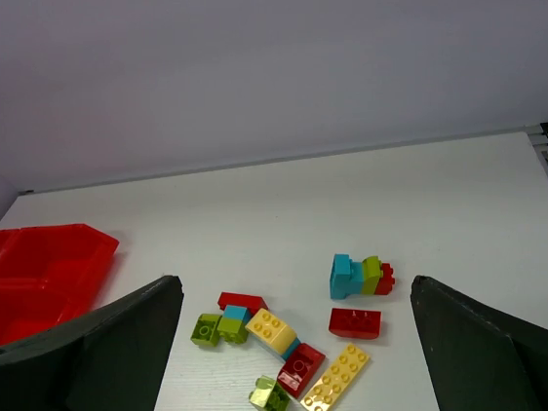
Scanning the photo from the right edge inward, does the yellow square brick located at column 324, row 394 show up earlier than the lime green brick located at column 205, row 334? yes
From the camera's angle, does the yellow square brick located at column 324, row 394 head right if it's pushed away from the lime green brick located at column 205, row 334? yes
